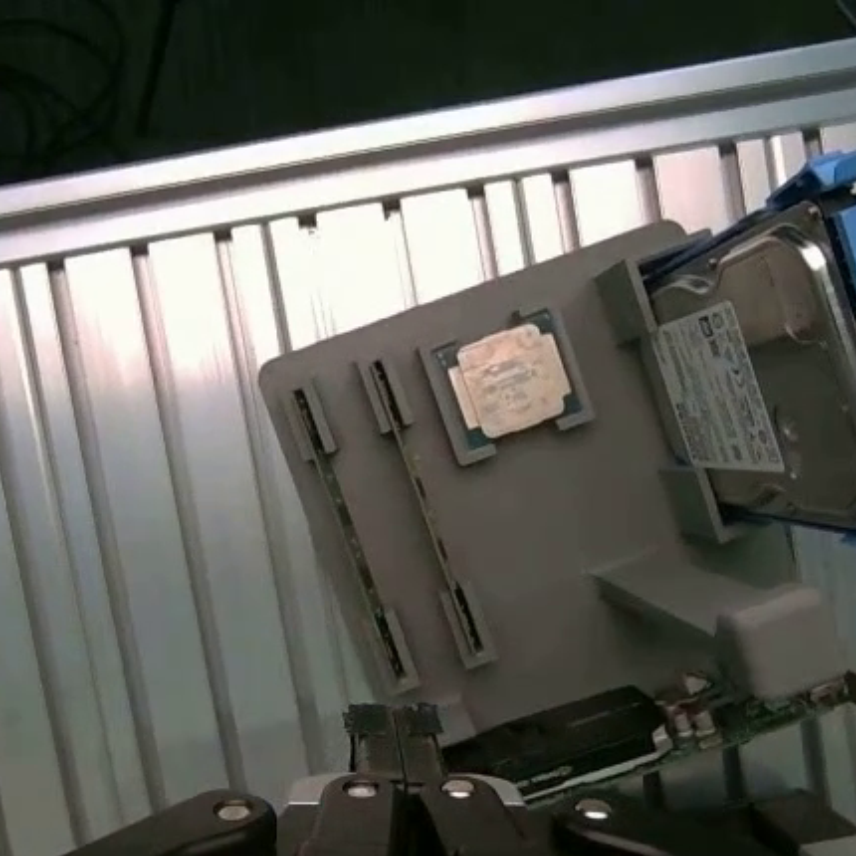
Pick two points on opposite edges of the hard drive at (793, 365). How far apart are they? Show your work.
Actual size ≈ 10.1 cm
Opposite edges: (751, 225), (843, 528)
Size in pixels = √((843 - 751)² + (528 - 225)²) = 317 px
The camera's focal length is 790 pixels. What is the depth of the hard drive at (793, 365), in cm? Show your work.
Distance from the camera = focal length · actual size / size in pixels = 790 · 10.1 / 317 = 25.2 cm
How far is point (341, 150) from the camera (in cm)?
36.3
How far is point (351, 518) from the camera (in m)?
0.363
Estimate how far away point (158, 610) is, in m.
0.375
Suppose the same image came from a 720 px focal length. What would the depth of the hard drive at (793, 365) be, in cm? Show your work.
Distance from the camera = focal length · actual size / size in pixels = 720 · 10.1 / 317 = 22.9 cm
